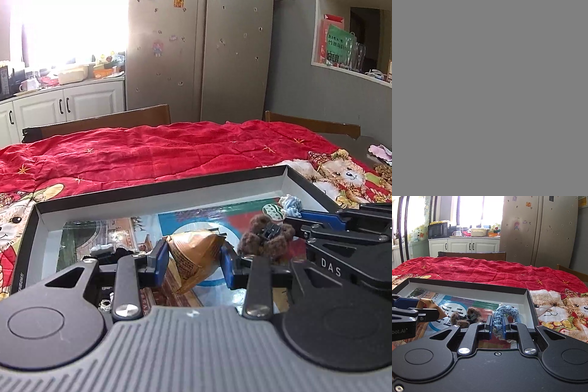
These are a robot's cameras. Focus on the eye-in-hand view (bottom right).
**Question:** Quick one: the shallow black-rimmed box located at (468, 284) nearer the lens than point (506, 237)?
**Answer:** Yes

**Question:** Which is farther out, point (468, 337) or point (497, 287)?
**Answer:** point (497, 287)

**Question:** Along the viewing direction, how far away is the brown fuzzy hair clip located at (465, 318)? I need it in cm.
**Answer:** 14.5

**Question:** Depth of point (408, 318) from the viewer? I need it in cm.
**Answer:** 9.2

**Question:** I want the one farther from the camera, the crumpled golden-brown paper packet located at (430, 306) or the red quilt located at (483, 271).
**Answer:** red quilt

